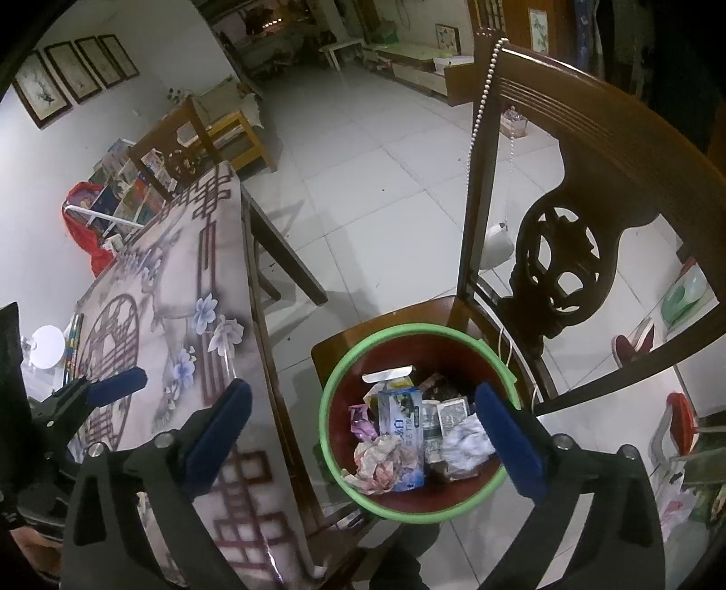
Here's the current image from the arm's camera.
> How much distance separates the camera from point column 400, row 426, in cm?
Approx. 32.9 centimetres
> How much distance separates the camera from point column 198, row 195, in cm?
Approx. 56.6 centimetres
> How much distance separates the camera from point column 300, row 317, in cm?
Approx. 121.4 centimetres
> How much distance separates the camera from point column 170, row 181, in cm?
Approx. 134.5 centimetres
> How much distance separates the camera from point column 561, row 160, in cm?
Approx. 123.5 centimetres
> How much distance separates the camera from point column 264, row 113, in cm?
Approx. 278.0 centimetres
